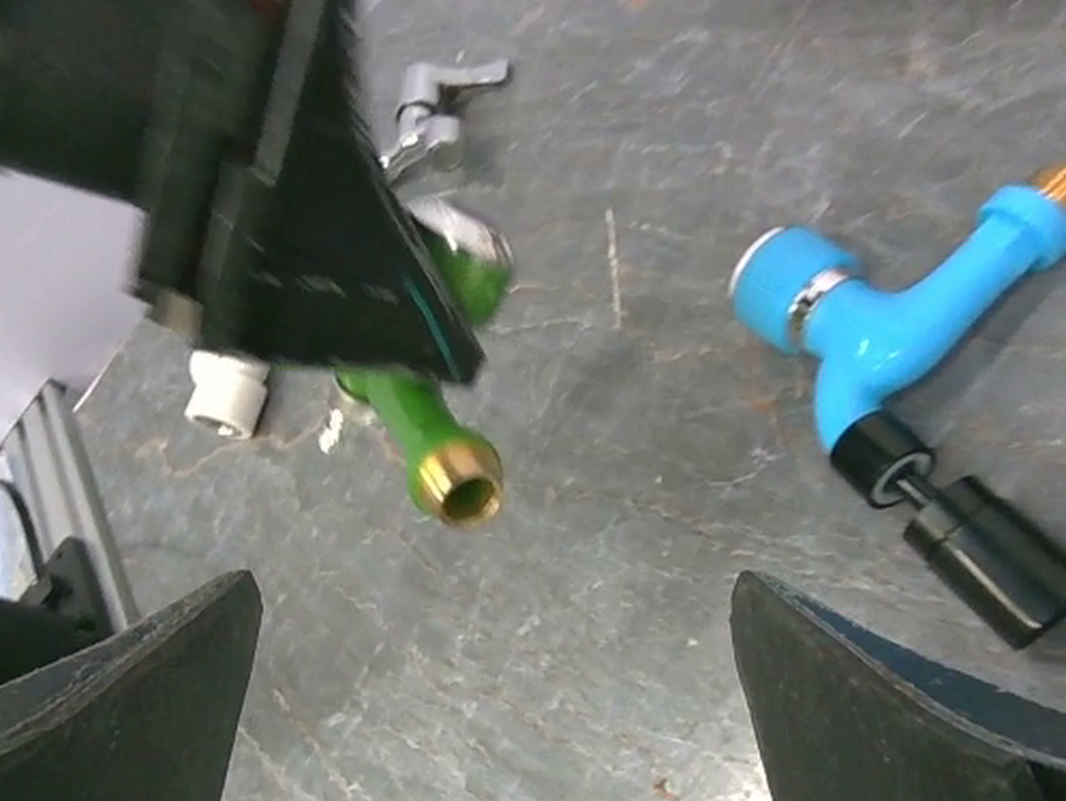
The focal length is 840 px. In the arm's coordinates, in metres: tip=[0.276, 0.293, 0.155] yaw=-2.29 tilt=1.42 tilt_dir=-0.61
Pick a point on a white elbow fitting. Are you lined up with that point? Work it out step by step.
White elbow fitting: at (225, 403)
Going straight down, the gripper lands at: (772, 737)
Offset right in the picture ≈ -0.264 m
Offset up in the picture ≈ 0.209 m
Picture right, in the arm's axes = (cos(yaw), sin(yaw)) = (cos(-2.29), sin(-2.29)) = (-0.659, -0.752)
Picture up, in the arm's axes = (-sin(yaw), cos(yaw)) = (0.752, -0.659)
Move = offset right × picture right + offset up × picture up = -0.264 × (-0.659, -0.752) + 0.209 × (0.752, -0.659) = (0.331, 0.061) m
Goal = tip + move = (0.276, 0.293) + (0.331, 0.061) = (0.607, 0.354) m
Distance to move = √(0.331² + 0.061²) = 0.337 m
Lined up (within 0.02 m)? 0.337 ≥ 0.02, so no
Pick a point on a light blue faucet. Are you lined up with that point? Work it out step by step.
Light blue faucet: at (801, 292)
Going straight down, the gripper lands at: (772, 737)
Offset right in the picture ≈ 0.044 m
Offset up in the picture ≈ 0.125 m
Picture right, in the arm's axes = (cos(yaw), sin(yaw)) = (cos(-2.29), sin(-2.29)) = (-0.659, -0.752)
Picture up, in the arm's axes = (-sin(yaw), cos(yaw)) = (0.752, -0.659)
Move = offset right × picture right + offset up × picture up = 0.044 × (-0.659, -0.752) + 0.125 × (0.752, -0.659) = (0.065, -0.115) m
Goal = tip + move = (0.276, 0.293) + (0.065, -0.115) = (0.341, 0.178) m
Distance to move = √(0.065² + (-0.115)²) = 0.132 m
Lined up (within 0.02 m)? 0.132 ≥ 0.02, so no
